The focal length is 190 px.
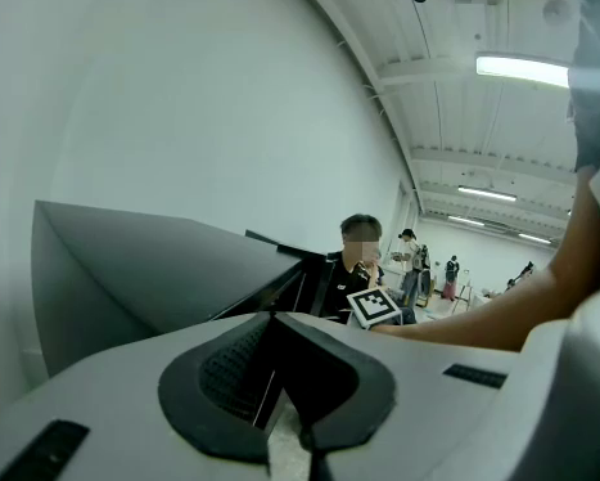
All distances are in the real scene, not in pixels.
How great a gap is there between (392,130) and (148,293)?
10.479ft

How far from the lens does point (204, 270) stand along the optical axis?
6.24 inches

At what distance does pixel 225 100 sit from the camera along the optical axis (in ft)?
2.283

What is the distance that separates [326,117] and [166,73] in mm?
1113

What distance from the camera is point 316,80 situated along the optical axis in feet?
3.590

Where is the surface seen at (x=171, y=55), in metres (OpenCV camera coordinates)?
(-0.473, -0.711, 0.448)

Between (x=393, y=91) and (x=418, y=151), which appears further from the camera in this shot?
(x=418, y=151)

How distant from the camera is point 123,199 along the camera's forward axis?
0.517m

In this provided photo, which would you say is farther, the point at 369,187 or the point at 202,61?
the point at 369,187

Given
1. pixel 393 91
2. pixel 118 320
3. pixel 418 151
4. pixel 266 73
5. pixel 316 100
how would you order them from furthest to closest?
1. pixel 418 151
2. pixel 393 91
3. pixel 316 100
4. pixel 266 73
5. pixel 118 320

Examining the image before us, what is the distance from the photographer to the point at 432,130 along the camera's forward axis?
2250 millimetres

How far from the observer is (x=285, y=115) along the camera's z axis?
0.985m

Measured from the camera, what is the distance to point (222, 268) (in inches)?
7.14

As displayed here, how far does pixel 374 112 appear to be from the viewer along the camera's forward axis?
191.4cm

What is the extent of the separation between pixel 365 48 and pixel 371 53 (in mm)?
88

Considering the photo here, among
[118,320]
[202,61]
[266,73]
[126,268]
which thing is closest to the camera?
[118,320]

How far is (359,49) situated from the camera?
3.964 ft

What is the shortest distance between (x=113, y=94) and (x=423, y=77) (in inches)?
87.97

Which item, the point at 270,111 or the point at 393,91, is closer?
the point at 270,111

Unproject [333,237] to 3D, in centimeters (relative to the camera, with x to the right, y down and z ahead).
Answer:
(31.0, -2.7, 180.8)

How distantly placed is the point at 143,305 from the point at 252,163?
3.128ft

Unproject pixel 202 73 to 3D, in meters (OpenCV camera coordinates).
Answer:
(-0.387, -0.695, 0.571)
